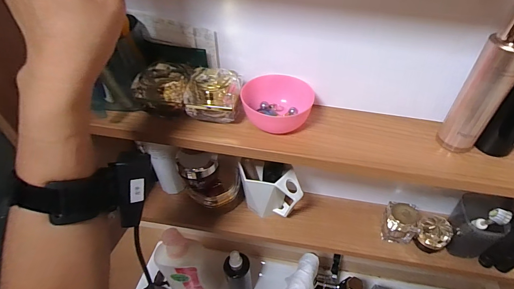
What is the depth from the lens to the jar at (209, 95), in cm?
37.7
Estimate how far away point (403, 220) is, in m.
0.470
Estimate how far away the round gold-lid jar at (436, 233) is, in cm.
48.2
